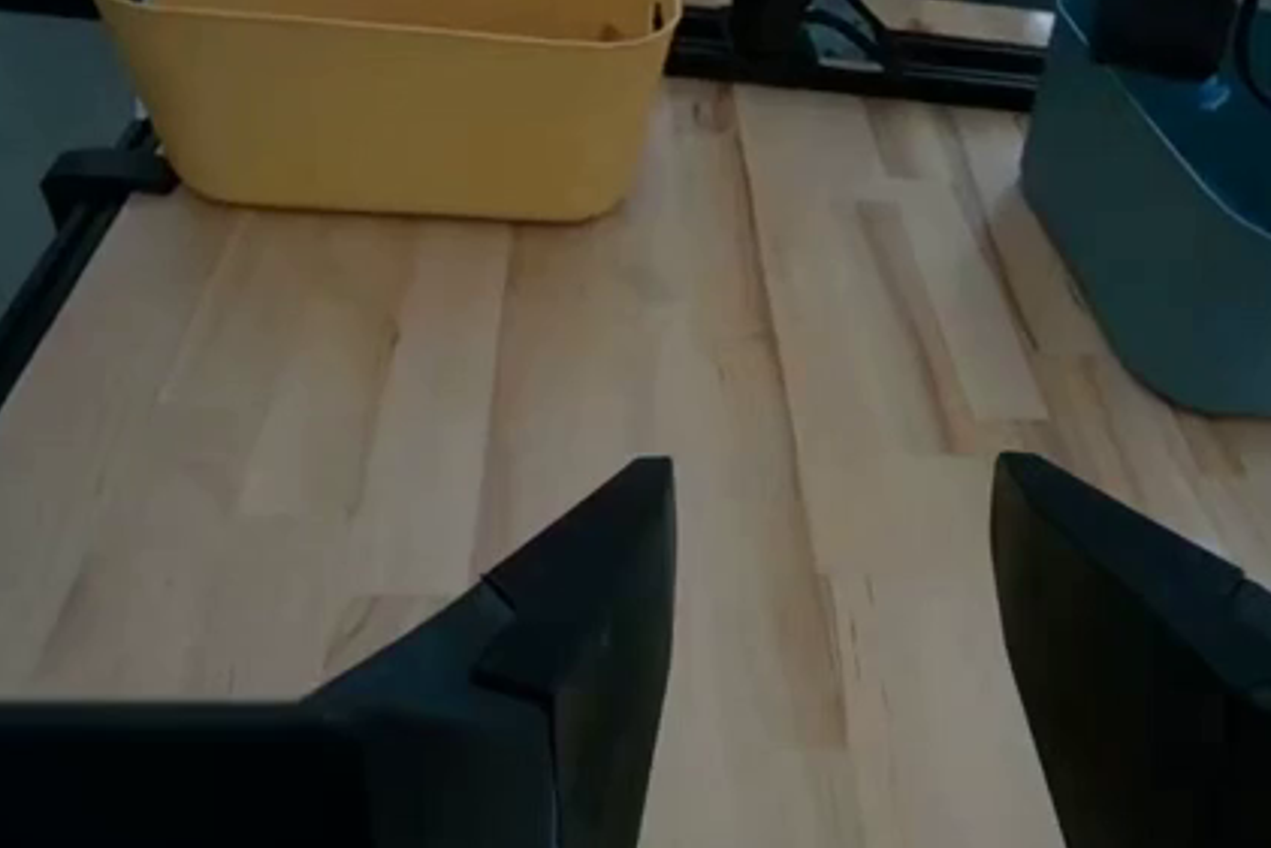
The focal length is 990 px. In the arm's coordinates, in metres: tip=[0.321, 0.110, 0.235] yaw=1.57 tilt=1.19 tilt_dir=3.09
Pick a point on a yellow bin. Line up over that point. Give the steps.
Yellow bin: at (375, 64)
Spot straight below the gripper: below the picture
Offset right in the picture ~ -0.152 m
Offset up in the picture ~ 0.341 m
Picture right, in the arm's axes = (cos(yaw), sin(yaw)) = (cos(1.57), sin(1.57)) = (0.001, 1.000)
Picture up, in the arm's axes = (-sin(yaw), cos(yaw)) = (-1.000, 0.001)
Move = offset right * picture right + offset up * picture up = -0.152 * (0.001, 1.000) + 0.341 * (-1.000, 0.001) = (-0.341, -0.152) m
Target = tip + move = (0.321, 0.110) + (-0.341, -0.152) = (-0.020, -0.042) m
Distance to move = sqrt((-0.341)**2 + (-0.152)**2) = 0.373 m
Already lined up (within 0.02 m)? 0.373 >= 0.02, so no
